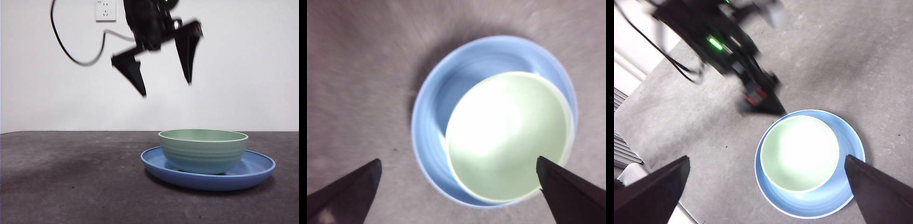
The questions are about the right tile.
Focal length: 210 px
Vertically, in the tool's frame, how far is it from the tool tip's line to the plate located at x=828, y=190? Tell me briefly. Go 0.185 m down.
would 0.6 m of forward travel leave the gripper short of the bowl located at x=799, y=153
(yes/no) no
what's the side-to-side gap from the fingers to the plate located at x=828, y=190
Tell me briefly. 0.103 m to the right to line up with the plate located at x=828, y=190.
